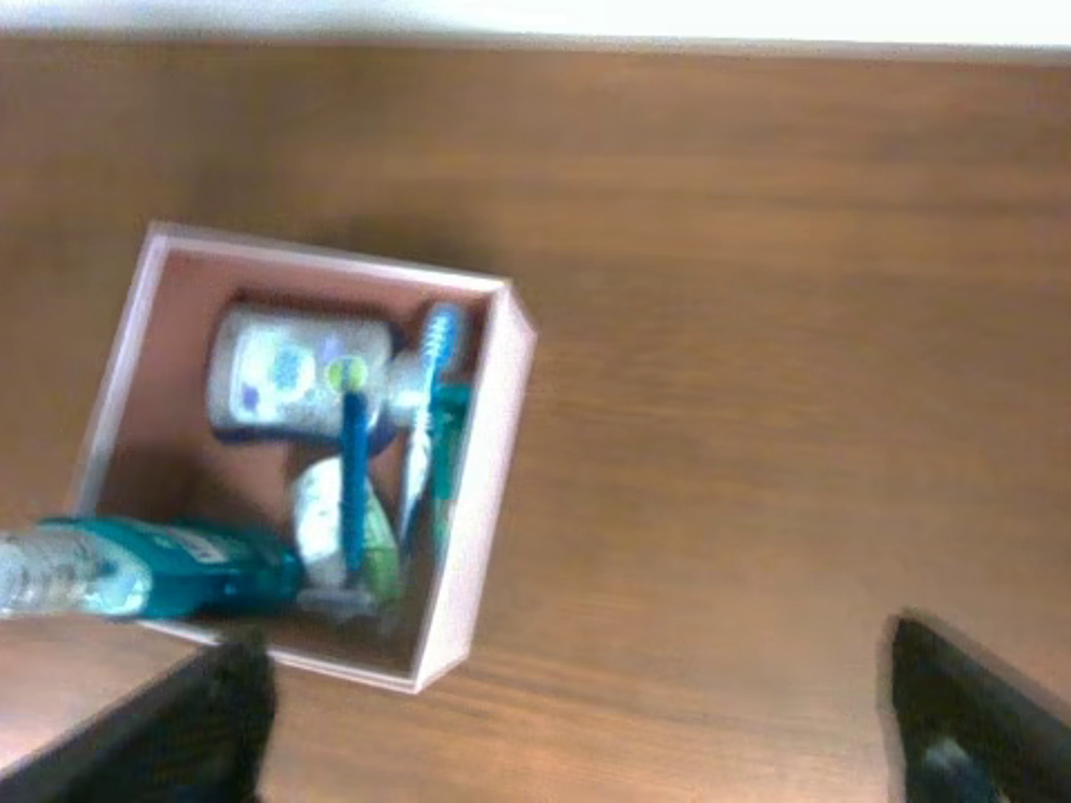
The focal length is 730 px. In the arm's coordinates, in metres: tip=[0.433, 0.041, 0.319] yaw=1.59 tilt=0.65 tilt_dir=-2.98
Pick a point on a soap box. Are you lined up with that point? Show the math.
Soap box: at (161, 476)
Spot straight below the gripper: (618, 583)
Gap right in the picture ≈ -0.259 m
Gap up in the picture ≈ 0.058 m
Picture right, in the arm's axes = (cos(yaw), sin(yaw)) = (cos(1.59), sin(1.59)) = (-0.019, 1.000)
Picture up, in the arm's axes = (-sin(yaw), cos(yaw)) = (-1.000, -0.019)
Move = gap right × picture right + gap up × picture up = -0.259 × (-0.019, 1.000) + 0.058 × (-1.000, -0.019) = (-0.053, -0.260) m
New position = tip + move = (0.433, 0.041) + (-0.053, -0.260) = (0.380, -0.219) m
Length of the move = √((-0.053)² + (-0.260)²) = 0.265 m
Lined up (within 0.02 m)? 0.265 ≥ 0.02, so no
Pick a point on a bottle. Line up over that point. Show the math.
Bottle: at (105, 567)
Spot straight below the gripper: (618, 583)
Gap right in the picture ≈ -0.208 m
Gap up in the picture ≈ 0.009 m
Picture right, in the arm's axes = (cos(yaw), sin(yaw)) = (cos(1.59), sin(1.59)) = (-0.019, 1.000)
Picture up, in the arm's axes = (-sin(yaw), cos(yaw)) = (-1.000, -0.019)
Move = gap right × picture right + gap up × picture up = -0.208 × (-0.019, 1.000) + 0.009 × (-1.000, -0.019) = (-0.005, -0.208) m
New position = tip + move = (0.433, 0.041) + (-0.005, -0.208) = (0.428, -0.167) m
Length of the move = √((-0.005)² + (-0.208)²) = 0.208 m
Lined up before moving (within 0.02 m)? 0.208 ≥ 0.02, so no
